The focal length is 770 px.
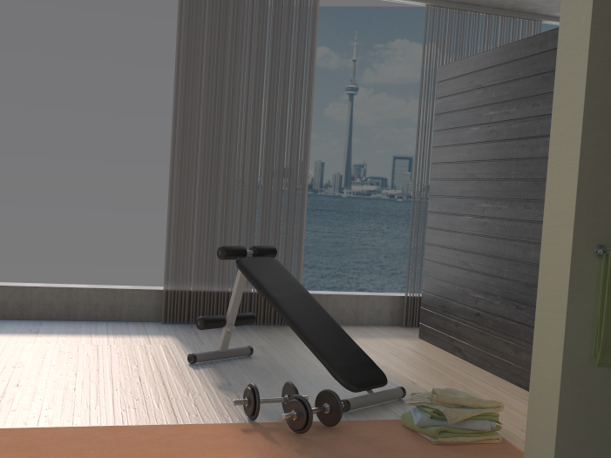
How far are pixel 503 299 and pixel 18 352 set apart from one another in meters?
3.05

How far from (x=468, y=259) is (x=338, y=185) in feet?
101

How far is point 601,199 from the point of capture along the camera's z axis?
2.77 meters

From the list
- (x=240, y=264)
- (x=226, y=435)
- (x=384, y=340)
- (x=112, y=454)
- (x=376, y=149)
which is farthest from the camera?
(x=376, y=149)

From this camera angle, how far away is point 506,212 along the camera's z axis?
16.1 feet

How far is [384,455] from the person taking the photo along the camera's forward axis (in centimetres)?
326

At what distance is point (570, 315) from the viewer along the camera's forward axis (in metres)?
2.77

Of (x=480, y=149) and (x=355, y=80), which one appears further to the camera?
(x=355, y=80)

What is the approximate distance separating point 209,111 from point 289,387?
9.64 feet

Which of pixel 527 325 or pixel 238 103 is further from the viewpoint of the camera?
pixel 238 103

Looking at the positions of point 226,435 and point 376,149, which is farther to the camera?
point 376,149

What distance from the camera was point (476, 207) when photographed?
5310mm

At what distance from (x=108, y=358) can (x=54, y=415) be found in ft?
4.02

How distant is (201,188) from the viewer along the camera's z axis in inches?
239

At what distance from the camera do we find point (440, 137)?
5928mm

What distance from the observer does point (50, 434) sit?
129 inches

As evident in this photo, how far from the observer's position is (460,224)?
5526 mm

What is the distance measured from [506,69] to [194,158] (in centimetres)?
245

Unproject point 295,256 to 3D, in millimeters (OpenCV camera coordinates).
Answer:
(-84, 224, 6296)

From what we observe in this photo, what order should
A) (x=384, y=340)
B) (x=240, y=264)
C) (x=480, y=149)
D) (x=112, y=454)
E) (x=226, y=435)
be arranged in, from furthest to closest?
1. (x=384, y=340)
2. (x=480, y=149)
3. (x=240, y=264)
4. (x=226, y=435)
5. (x=112, y=454)

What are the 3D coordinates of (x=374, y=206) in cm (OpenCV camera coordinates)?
(319, -102, 3569)

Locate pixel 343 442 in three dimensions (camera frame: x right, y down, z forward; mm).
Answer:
(170, 948, 3405)

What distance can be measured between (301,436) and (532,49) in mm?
2780
